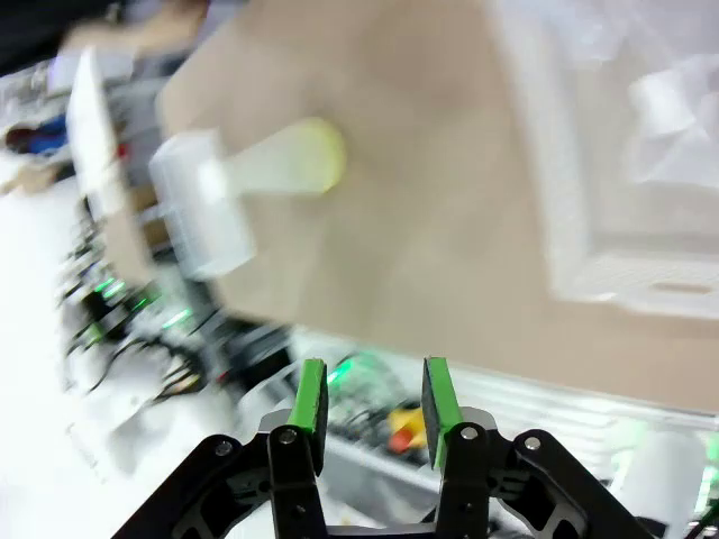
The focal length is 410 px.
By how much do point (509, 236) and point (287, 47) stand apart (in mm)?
399

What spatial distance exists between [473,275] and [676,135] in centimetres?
26.7

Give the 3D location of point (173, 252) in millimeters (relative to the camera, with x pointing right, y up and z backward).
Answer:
(-947, 119, -1904)

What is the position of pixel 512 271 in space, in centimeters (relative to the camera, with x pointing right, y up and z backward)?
(16.0, 0.5, -41.0)

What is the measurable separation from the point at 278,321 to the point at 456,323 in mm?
446

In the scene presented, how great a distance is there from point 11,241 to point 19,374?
127.4 cm

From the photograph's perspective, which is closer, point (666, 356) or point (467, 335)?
point (666, 356)

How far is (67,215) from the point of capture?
132.20 inches

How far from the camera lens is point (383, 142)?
1.524 ft

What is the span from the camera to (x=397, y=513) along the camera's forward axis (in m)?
0.98

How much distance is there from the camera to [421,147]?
432 millimetres

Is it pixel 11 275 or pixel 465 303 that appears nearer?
pixel 465 303

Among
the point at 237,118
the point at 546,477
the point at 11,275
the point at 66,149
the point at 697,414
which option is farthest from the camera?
the point at 66,149

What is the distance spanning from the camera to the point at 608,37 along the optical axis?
0.25m

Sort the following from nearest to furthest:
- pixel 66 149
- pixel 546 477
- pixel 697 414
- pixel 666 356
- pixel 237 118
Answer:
pixel 546 477 < pixel 666 356 < pixel 697 414 < pixel 237 118 < pixel 66 149

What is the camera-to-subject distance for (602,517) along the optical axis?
0.216 ft

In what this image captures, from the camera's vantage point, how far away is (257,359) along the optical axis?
2.12 m

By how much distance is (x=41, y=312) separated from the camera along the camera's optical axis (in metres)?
2.99

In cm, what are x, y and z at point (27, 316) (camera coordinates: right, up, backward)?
(-313.9, -38.0, -289.1)

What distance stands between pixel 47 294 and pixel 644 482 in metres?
4.32

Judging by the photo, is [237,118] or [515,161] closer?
[515,161]

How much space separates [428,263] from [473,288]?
6.5 cm

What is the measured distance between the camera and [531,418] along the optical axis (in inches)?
24.64
